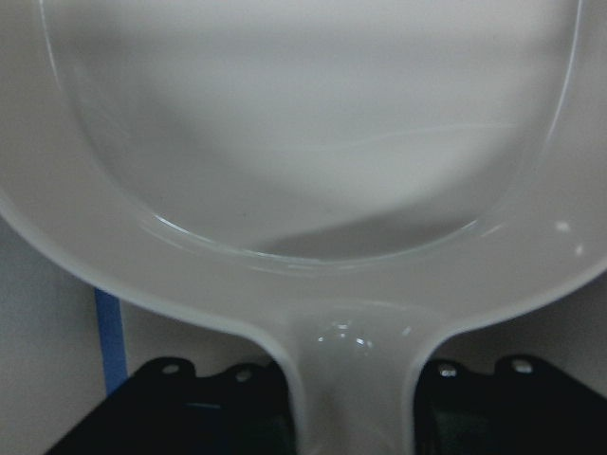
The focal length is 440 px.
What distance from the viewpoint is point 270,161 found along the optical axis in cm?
16.8

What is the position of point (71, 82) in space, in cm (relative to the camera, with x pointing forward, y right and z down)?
(16.3, -8.8, -5.3)

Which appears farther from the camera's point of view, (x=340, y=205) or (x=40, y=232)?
(x=340, y=205)

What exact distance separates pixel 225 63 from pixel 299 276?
83 millimetres

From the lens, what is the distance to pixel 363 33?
0.163m

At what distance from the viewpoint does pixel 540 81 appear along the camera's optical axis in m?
0.169

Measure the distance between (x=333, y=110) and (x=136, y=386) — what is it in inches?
4.51

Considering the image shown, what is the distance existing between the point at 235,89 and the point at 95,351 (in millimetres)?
125

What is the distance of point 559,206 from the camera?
0.529 feet

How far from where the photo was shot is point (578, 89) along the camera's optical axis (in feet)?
0.547

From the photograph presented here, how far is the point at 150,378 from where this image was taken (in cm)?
10.2

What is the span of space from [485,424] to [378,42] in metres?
0.131

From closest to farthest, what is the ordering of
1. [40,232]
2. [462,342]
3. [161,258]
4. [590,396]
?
[590,396]
[40,232]
[161,258]
[462,342]

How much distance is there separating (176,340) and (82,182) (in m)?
0.077

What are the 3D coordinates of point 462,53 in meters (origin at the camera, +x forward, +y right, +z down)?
(0.166, 0.056, -0.065)

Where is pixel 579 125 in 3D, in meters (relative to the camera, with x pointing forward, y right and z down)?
(0.166, 0.100, -0.038)

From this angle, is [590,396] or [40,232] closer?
[590,396]

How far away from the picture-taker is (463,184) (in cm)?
17.0

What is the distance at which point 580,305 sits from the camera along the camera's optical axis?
0.185 meters

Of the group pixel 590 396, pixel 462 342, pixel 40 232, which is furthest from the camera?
pixel 462 342

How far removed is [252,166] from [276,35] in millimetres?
48

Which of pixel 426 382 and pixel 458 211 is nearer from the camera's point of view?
pixel 426 382

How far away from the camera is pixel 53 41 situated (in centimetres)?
16.1
